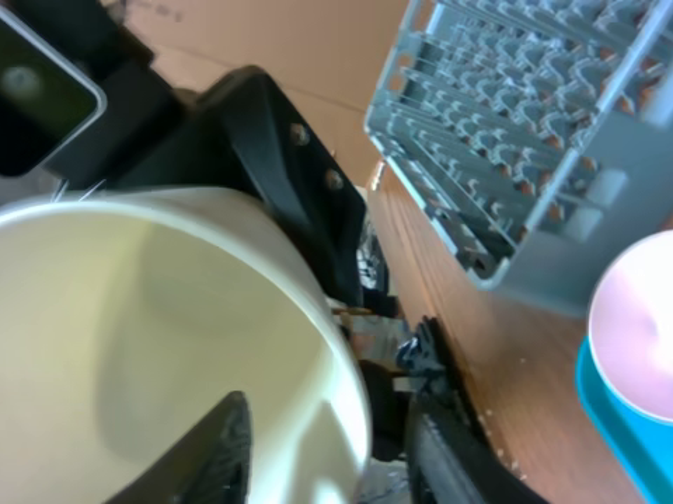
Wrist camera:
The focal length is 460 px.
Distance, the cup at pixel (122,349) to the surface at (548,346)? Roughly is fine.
0.40m.

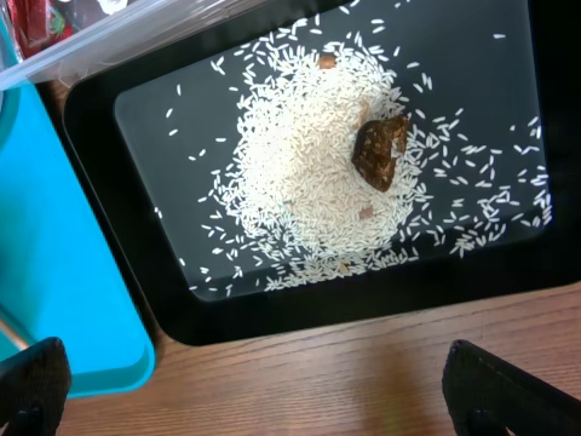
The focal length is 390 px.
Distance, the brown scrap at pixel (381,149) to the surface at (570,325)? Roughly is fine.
0.18m.

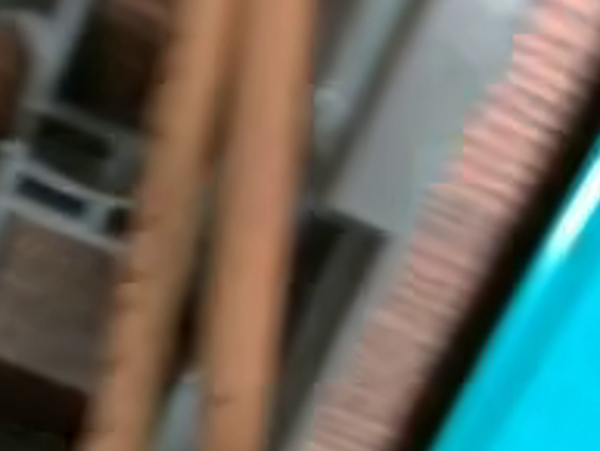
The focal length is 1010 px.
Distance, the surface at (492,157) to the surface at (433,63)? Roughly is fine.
0.10m.

